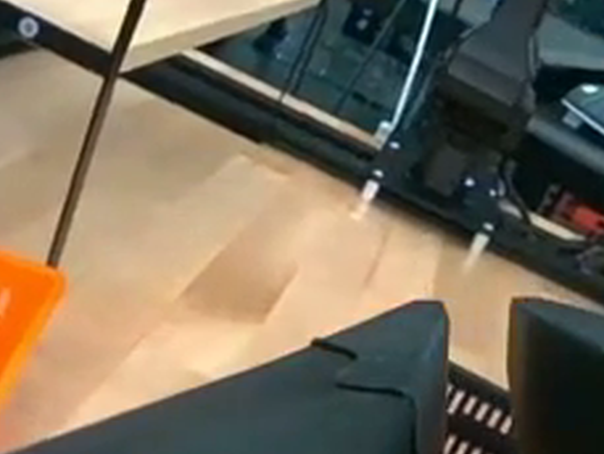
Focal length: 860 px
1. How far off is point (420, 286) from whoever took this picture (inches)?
25.1
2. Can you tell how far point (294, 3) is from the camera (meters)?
0.620
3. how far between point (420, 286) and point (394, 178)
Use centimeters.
15.6
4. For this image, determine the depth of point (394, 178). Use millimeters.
767
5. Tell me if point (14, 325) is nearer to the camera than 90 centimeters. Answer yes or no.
yes
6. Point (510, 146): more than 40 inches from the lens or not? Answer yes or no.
no
